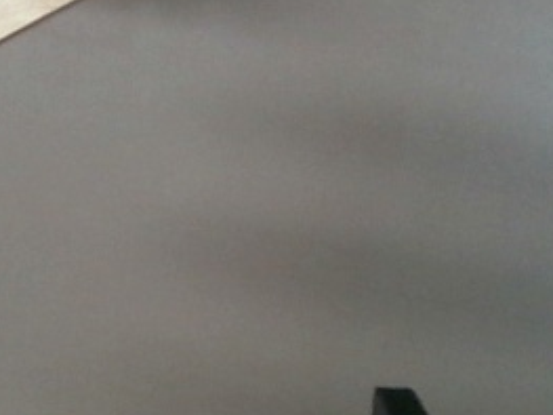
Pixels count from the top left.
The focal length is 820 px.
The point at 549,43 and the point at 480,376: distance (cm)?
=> 24
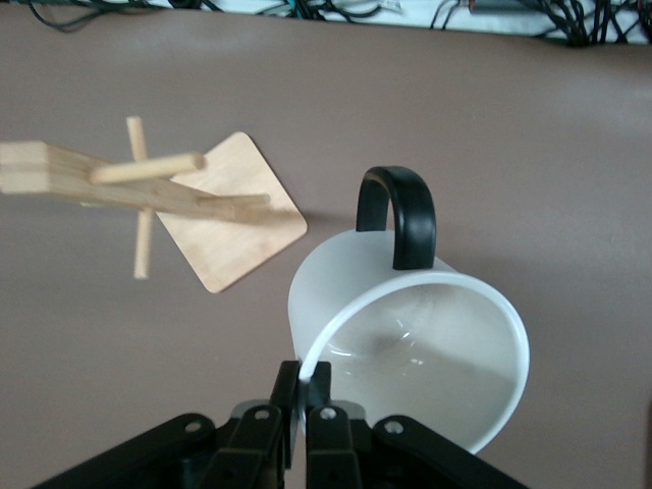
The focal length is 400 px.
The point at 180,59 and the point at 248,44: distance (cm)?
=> 9
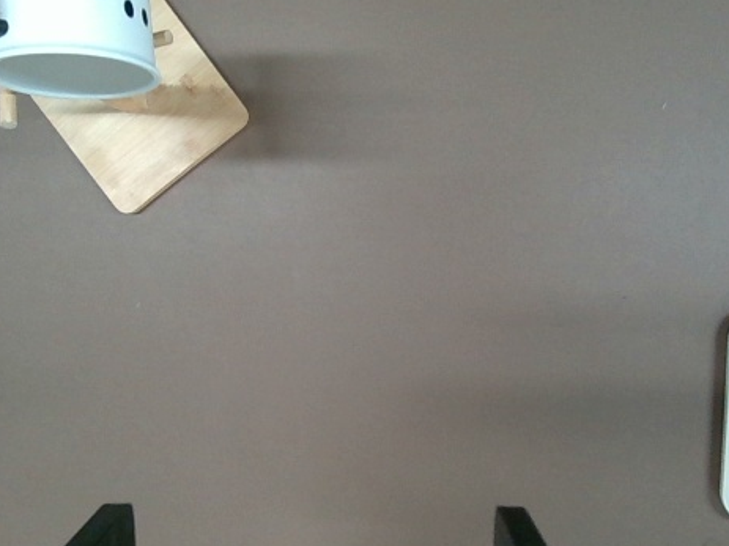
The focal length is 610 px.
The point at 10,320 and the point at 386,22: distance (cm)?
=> 48
